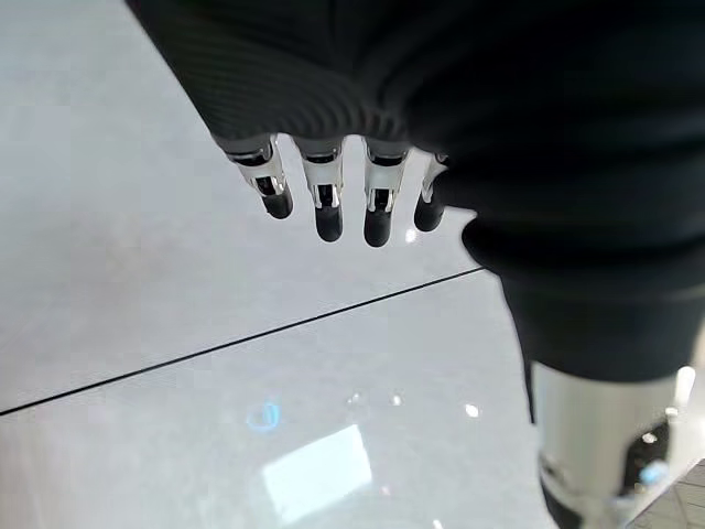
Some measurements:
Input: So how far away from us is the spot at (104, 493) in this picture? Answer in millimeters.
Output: 435
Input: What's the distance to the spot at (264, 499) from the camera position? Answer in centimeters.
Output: 50.7
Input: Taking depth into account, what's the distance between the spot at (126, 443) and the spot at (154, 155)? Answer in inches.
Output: 16.2
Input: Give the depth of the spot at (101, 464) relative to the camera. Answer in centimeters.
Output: 43.9
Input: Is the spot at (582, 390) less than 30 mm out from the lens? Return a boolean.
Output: False
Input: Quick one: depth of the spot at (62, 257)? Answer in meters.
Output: 0.460
